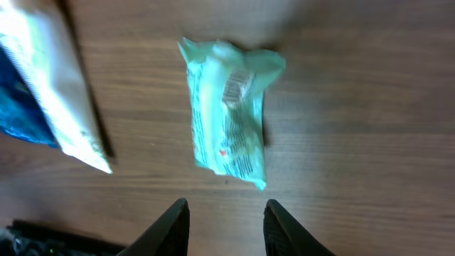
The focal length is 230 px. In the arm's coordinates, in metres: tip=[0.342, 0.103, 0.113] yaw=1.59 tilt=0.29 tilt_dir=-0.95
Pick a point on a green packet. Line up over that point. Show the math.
Green packet: pixel (231, 74)
Spot straight below the gripper: (258, 97)
Gap right in the picture ≈ -0.021 m
Gap up in the picture ≈ 0.020 m
Picture right, in the arm's axes = (cos(yaw), sin(yaw)) = (cos(1.59), sin(1.59)) = (-0.019, 1.000)
Picture up, in the arm's axes = (-sin(yaw), cos(yaw)) = (-1.000, -0.019)
Move = gap right × picture right + gap up × picture up = -0.021 × (-0.019, 1.000) + 0.020 × (-1.000, -0.019) = (-0.020, -0.021) m
Goal = tip + move = (0.342, 0.103) + (-0.020, -0.021) = (0.322, 0.082) m
Distance to move = √((-0.020)² + (-0.021)²) = 0.029 m
Lined up before the move (within 0.02 m)? 0.029 ≥ 0.02, so no
